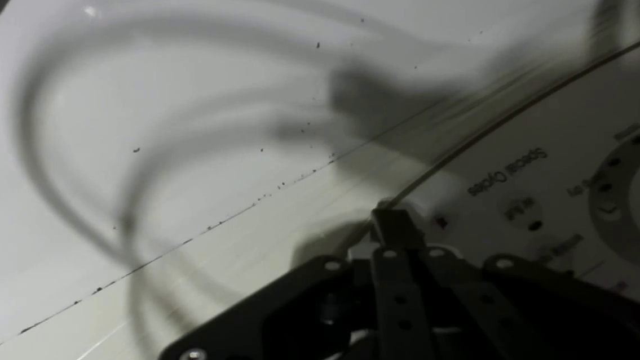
Of the surface at [555, 276] and the surface at [450, 235], which one is farther from the camera? Use a full sentence. Of the surface at [450, 235] and the surface at [555, 276], the camera is farther from the surface at [450, 235].
Of the surface at [444, 252] and the surface at [233, 203], which one is farther from the camera? Use a full sentence. Of the surface at [233, 203] and the surface at [444, 252], the camera is farther from the surface at [233, 203].
Find the distance between the surface at [119, 290] and the camera. Give it in cm. Use a full sentence. The distance between the lens and the surface at [119, 290] is 18.8 cm.
For this image, determine the depth of the surface at [295, 93]. Give it in cm. Use a full sentence. Measured from the camera, the surface at [295, 93] is 18.2 cm away.
Estimate depth: the surface at [462, 136]. Give it in cm. Use a full sentence. From the look of it, the surface at [462, 136] is 20.4 cm from the camera.
